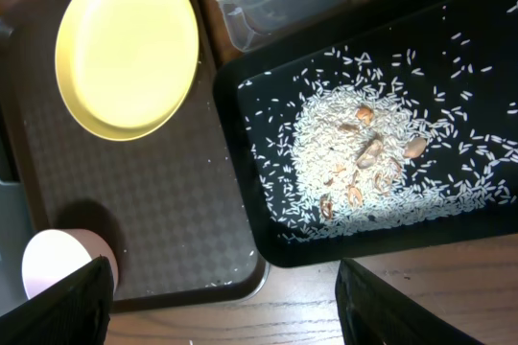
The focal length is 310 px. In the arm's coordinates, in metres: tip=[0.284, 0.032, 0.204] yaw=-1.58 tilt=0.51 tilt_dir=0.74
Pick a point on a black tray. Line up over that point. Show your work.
Black tray: at (422, 29)
Going straight down, the gripper lands at: (302, 196)
Offset right in the picture ~ 0.093 m
Offset up in the picture ~ 0.142 m
Picture right, in the arm's axes = (cos(yaw), sin(yaw)) = (cos(-1.58), sin(-1.58)) = (-0.009, -1.000)
Picture up, in the arm's axes = (-sin(yaw), cos(yaw)) = (1.000, -0.009)
Move = offset right * picture right + offset up * picture up = 0.093 * (-0.009, -1.000) + 0.142 * (1.000, -0.009) = (0.141, -0.094) m
New position = tip + move = (0.284, 0.032) + (0.141, -0.094) = (0.425, -0.062) m
Distance to move = sqrt(0.141**2 + (-0.094)**2) = 0.169 m
Lined up to begin with (within 0.02 m)? 0.169 >= 0.02, so no
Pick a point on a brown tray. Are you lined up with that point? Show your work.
Brown tray: at (145, 191)
Going straight down, the gripper lands at: (302, 196)
Offset right in the picture ~ -0.174 m
Offset up in the picture ~ -0.005 m
Picture right, in the arm's axes = (cos(yaw), sin(yaw)) = (cos(-1.58), sin(-1.58)) = (-0.009, -1.000)
Picture up, in the arm's axes = (-sin(yaw), cos(yaw)) = (1.000, -0.009)
Move = offset right * picture right + offset up * picture up = -0.174 * (-0.009, -1.000) + (-0.005) * (1.000, -0.009) = (-0.003, 0.174) m
New position = tip + move = (0.284, 0.032) + (-0.003, 0.174) = (0.281, 0.206) m
Distance to move = sqrt((-0.003)**2 + 0.174**2) = 0.174 m
Lined up (within 0.02 m)? 0.174 >= 0.02, so no
